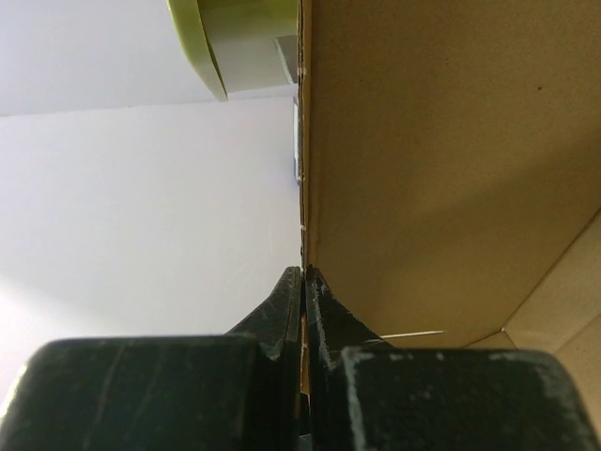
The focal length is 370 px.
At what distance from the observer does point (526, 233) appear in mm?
173

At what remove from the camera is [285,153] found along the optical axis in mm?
838

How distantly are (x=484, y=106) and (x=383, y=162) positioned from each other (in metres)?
0.04

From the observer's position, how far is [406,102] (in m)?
0.12

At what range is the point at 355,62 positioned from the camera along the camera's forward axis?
0.11 meters

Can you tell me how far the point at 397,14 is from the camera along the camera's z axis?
0.335ft

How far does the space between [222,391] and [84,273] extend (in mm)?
822

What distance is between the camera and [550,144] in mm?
137

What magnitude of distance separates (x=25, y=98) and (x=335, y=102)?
86.2 centimetres

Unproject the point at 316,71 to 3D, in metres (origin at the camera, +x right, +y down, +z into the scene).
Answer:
(0.003, -0.048, 0.111)

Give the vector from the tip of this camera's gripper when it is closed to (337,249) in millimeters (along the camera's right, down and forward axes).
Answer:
(15, -10, 16)

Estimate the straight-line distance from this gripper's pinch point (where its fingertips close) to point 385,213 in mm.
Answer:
42

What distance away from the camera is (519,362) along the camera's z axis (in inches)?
1.28

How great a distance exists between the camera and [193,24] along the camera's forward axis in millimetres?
127

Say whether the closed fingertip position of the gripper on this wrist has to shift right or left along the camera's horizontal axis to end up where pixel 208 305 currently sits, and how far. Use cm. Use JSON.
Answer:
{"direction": "left", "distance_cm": 19.7}

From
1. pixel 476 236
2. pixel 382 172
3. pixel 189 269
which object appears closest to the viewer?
pixel 382 172

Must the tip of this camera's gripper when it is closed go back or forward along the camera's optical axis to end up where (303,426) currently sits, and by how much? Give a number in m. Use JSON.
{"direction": "back", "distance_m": 0.044}

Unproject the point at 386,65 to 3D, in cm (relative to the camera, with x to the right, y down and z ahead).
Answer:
(2.4, -5.1, 11.2)

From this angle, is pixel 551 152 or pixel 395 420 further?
pixel 551 152

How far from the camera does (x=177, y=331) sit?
721mm

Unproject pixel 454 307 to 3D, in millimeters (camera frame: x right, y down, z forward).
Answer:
(86, 45, 216)

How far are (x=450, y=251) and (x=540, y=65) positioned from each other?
8.7 cm

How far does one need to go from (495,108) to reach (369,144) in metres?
0.04

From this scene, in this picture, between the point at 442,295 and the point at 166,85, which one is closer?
the point at 442,295

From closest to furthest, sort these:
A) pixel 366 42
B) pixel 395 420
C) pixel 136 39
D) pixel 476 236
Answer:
pixel 395 420 → pixel 366 42 → pixel 476 236 → pixel 136 39

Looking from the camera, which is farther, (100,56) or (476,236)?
(100,56)

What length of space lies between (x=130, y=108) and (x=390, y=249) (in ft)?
2.72
